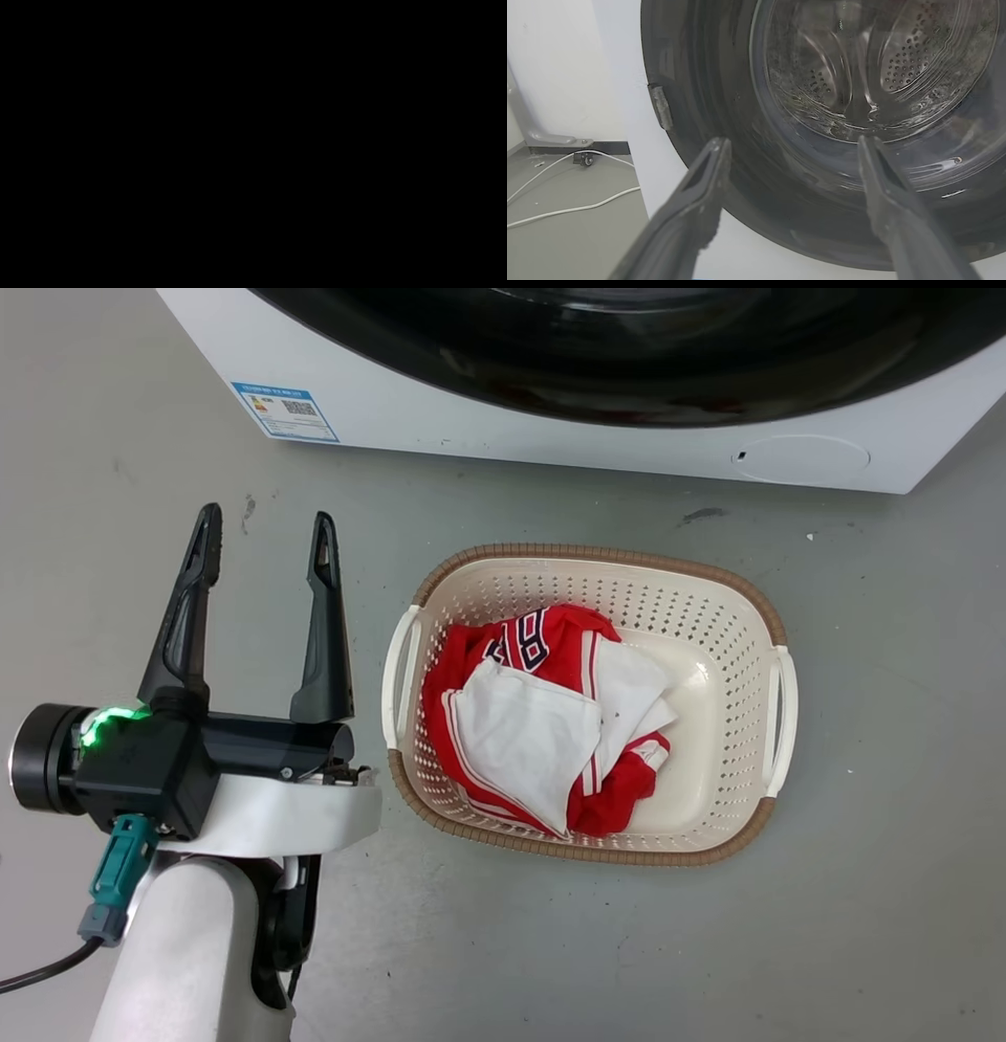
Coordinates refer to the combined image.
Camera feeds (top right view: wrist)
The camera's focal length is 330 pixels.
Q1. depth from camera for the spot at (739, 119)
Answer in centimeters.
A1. Around 36.1 centimeters.

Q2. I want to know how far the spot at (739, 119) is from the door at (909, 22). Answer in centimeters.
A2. Roughly 21.9 centimeters.

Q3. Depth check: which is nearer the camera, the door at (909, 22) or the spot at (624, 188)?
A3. The closer one is the door at (909, 22).

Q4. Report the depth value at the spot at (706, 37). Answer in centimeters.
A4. Approximately 31.6 centimeters.

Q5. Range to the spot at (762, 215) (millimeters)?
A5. Approximately 395 millimeters.

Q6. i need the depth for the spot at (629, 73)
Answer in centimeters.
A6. It's roughly 36.0 centimeters from the lens.

